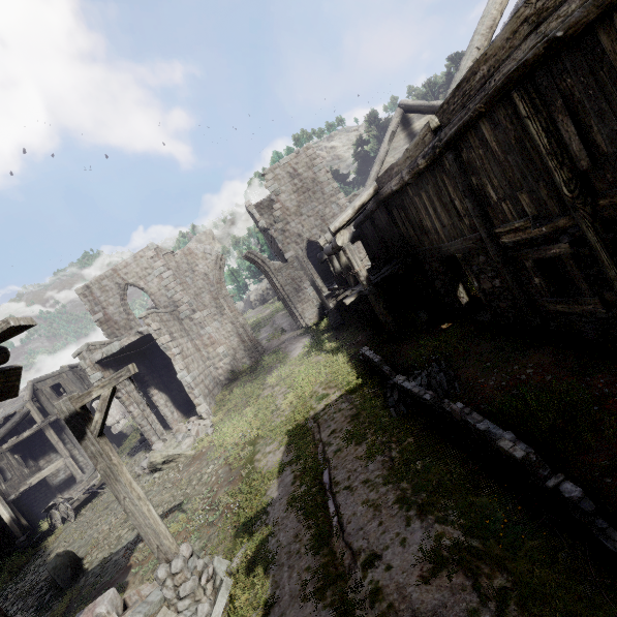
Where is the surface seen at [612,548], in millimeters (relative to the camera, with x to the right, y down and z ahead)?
(3314, 2614, 3619)

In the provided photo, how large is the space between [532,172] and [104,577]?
14650 mm

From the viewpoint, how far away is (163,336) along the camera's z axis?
17.8m

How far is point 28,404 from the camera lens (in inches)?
852

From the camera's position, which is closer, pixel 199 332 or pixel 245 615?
pixel 245 615

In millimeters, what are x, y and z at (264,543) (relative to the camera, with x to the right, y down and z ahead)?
(-905, 4749, 6748)

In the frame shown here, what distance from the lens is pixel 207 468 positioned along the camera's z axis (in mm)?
12230

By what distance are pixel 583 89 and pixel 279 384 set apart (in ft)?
44.2

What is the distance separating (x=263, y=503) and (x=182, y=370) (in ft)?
37.6

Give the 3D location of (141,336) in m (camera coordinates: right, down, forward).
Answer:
(-8.95, 1.47, 17.71)

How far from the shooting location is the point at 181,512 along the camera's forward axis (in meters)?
10.4

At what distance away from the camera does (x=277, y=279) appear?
23351 mm

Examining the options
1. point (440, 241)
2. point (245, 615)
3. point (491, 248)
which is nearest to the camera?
point (245, 615)

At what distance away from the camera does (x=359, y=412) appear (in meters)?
9.40

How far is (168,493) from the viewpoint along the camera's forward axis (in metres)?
12.2

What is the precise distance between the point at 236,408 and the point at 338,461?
9805 mm

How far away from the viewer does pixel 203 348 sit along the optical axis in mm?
22663

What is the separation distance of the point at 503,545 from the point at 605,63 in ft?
20.4

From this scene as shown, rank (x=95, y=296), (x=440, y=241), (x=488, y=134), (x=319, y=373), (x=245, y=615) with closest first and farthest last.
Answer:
(x=245, y=615)
(x=488, y=134)
(x=440, y=241)
(x=319, y=373)
(x=95, y=296)

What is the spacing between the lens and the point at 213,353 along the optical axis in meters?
22.7

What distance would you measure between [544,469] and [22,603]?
16.9 meters

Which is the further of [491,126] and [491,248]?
[491,248]

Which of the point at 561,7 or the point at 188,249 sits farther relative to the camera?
the point at 188,249
